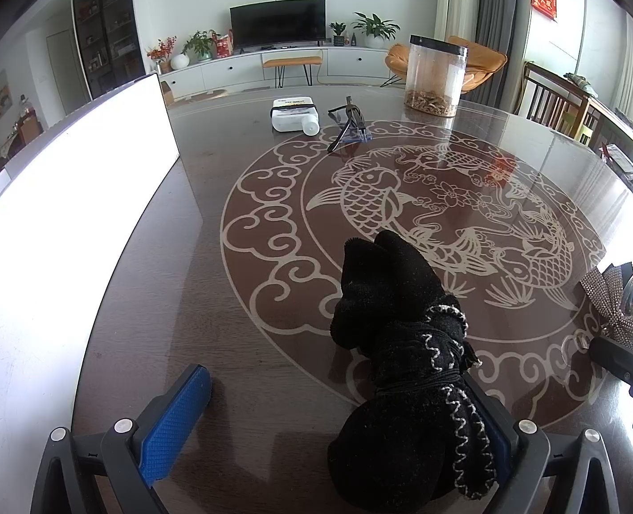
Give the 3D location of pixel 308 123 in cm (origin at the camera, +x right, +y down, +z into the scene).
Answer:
(-0.8, -13.7, 25.6)

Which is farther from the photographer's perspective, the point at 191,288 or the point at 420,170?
the point at 420,170

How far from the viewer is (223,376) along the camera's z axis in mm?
113

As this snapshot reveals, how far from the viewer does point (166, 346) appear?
0.123 meters

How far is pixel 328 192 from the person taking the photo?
200 millimetres

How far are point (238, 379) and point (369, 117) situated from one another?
0.325 metres

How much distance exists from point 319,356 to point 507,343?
0.336 feet

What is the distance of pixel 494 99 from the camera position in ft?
5.908

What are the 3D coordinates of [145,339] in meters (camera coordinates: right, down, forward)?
(-0.095, 0.042, 0.125)

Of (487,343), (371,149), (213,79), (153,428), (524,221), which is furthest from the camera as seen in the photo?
(213,79)

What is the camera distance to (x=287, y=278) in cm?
14.9

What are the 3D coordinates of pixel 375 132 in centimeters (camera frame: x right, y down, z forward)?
(6.4, -14.1, 28.0)

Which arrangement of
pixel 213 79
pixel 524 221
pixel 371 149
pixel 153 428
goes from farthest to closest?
1. pixel 213 79
2. pixel 371 149
3. pixel 524 221
4. pixel 153 428

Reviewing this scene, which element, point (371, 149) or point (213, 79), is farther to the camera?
point (213, 79)

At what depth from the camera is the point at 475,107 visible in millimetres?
414

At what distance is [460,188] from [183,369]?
24.0 centimetres

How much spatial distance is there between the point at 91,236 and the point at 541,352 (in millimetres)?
290

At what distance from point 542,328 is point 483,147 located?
24.7 centimetres

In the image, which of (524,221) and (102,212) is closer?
(102,212)

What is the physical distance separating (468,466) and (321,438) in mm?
60

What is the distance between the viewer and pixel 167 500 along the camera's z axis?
0.070 metres

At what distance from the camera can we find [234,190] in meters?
0.209

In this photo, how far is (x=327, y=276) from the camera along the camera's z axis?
0.149 metres
